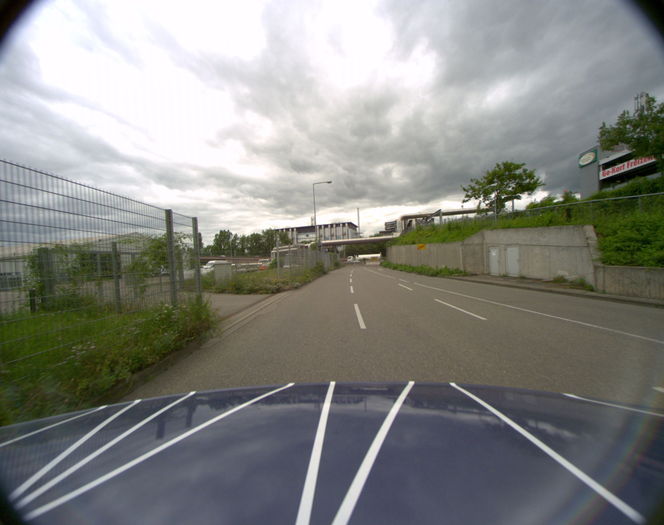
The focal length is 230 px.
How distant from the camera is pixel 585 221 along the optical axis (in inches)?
428

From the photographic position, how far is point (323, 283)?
697 inches

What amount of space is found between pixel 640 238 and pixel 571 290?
8.34ft

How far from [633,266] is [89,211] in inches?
540

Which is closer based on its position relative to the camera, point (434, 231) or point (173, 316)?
point (173, 316)

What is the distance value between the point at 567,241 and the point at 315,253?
1864 centimetres

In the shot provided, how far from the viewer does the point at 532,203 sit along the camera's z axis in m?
20.8

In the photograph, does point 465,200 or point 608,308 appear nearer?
point 608,308

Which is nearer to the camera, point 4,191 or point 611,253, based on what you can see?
point 4,191

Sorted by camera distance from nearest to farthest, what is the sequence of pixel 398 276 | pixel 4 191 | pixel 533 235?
pixel 4 191, pixel 533 235, pixel 398 276

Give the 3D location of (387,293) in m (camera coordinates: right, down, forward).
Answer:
(2.51, 1.29, 10.75)

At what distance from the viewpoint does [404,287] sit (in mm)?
12726

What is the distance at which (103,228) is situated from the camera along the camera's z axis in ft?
10.8

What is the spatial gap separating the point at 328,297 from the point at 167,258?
677 cm

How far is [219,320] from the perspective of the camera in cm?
689

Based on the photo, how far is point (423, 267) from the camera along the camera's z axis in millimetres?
23018

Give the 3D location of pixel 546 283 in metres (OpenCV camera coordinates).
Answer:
(10.18, 0.88, 11.14)

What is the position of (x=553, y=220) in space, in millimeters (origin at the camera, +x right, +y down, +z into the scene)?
(11546, -2357, 12207)

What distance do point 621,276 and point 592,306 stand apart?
188cm

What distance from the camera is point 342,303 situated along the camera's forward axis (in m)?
8.59

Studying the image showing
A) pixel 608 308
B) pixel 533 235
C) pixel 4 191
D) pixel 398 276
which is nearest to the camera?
pixel 4 191

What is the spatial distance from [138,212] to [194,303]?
2.26 m

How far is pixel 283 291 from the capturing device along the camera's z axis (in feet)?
39.8
